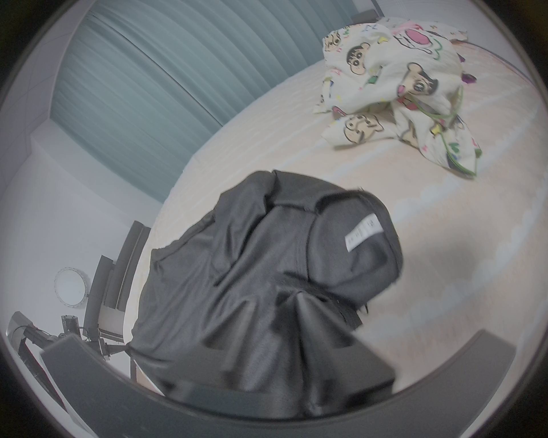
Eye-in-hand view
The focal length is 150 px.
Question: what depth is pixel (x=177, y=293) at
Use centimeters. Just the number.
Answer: 22.2

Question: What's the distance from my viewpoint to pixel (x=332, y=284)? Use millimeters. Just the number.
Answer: 104

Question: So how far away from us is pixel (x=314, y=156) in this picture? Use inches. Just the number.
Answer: 7.8

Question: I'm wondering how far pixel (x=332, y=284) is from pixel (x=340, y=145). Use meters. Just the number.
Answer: 0.159

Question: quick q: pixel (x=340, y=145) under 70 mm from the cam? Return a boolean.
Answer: False

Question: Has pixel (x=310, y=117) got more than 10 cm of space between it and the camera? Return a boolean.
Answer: True

